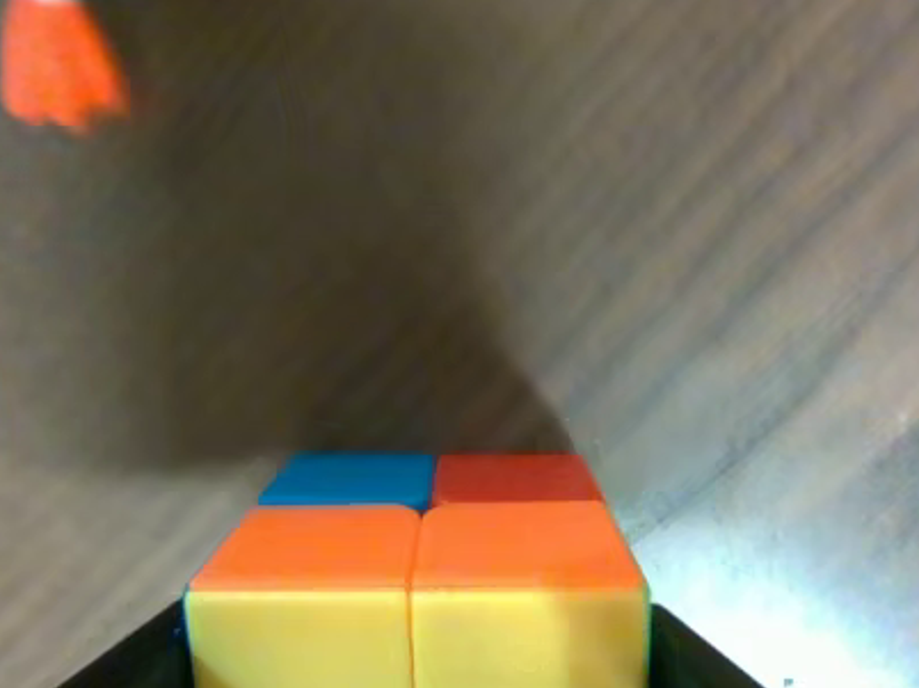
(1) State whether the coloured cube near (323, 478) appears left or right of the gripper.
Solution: left
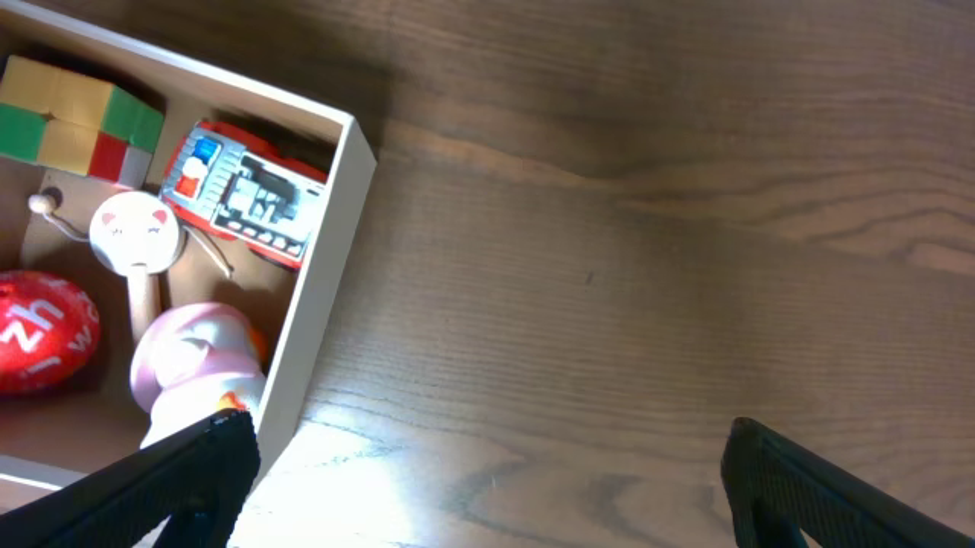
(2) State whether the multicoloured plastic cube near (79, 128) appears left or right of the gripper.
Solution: left
